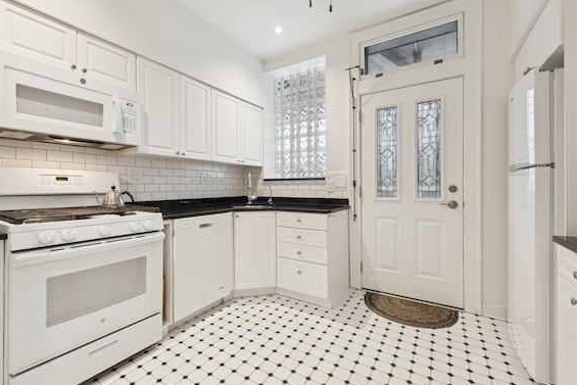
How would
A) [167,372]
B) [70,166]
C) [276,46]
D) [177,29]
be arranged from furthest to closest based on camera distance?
[276,46] > [177,29] > [70,166] > [167,372]

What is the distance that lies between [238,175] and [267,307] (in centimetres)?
179

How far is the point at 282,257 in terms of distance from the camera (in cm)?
280

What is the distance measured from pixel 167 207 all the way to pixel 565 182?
285cm

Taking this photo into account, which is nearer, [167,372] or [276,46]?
[167,372]

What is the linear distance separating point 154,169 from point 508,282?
10.6ft

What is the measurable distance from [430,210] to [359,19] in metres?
2.03

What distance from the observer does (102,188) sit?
212 centimetres

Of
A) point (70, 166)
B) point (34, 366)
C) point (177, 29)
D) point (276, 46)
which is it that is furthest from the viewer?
point (276, 46)

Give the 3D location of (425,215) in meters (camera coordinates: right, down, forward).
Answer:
(1.31, 0.23, 2.72)

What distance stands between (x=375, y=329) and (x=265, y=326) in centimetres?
88

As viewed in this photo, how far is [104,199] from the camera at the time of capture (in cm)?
198

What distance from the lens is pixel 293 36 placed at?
10.0 ft

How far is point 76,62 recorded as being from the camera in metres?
1.79

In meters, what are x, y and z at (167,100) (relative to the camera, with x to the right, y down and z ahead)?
(-1.07, -0.81, 2.37)

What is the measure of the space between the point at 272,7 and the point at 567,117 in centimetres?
235

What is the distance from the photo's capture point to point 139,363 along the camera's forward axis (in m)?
1.72

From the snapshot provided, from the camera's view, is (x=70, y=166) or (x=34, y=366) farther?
(x=70, y=166)

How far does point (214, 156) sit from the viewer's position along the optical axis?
9.41ft

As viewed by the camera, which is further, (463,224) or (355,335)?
(463,224)

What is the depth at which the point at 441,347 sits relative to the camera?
77.8 inches

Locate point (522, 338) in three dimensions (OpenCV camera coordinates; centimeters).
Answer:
(142, 89, 176)

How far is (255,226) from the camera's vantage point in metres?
2.78
